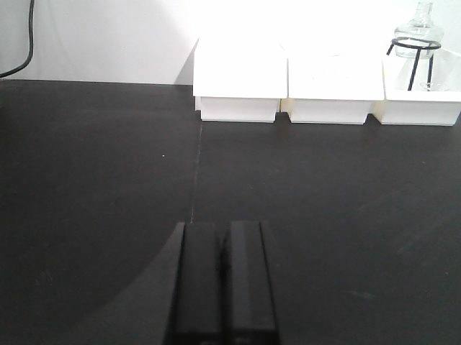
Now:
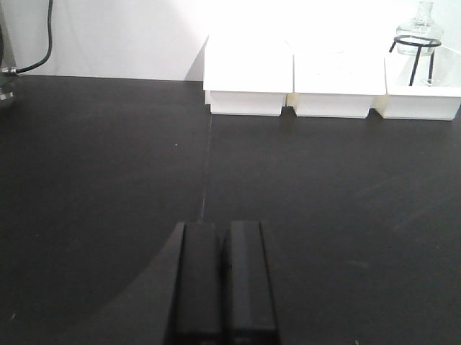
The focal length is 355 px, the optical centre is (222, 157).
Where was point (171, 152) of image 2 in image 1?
[158, 163]
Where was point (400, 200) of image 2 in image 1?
[404, 216]
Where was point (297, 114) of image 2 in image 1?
[292, 121]
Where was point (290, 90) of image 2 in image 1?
[284, 96]
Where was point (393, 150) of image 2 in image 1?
[393, 159]
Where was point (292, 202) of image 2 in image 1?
[288, 219]
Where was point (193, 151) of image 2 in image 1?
[182, 162]
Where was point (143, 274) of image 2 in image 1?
on the gripper
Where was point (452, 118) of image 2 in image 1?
[453, 123]
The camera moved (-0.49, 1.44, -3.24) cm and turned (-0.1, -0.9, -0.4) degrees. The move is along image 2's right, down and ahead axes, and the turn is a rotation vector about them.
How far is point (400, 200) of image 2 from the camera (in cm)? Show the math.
In image 1: (404, 216)
Lens distortion: small
Corrected for the turn = (404, 216) rotated by (0.1, 0.9, 0.4) degrees = (411, 217)
Disparity in y = 217 - 200 = 17 px
Pixels from centre = 217 - 157 = 60 px
Depth = (focal length · move down - pixels from centre · move ahead) / disparity = (355 · 1.44 - 60 · (-3.24)) / 17 = (511.2 - (-194.4)) / 17 = 705.6 / 17 = 41.5 cm
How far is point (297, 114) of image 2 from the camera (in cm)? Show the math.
In image 1: (292, 121)
Lens distortion: small
Corrected for the turn = (292, 121) rotated by (0.1, 0.9, 0.4) degrees = (298, 121)
Disparity in y = 121 - 114 = 7 px, too small to triangulate
Estimated depth ≈ 65.2 cm
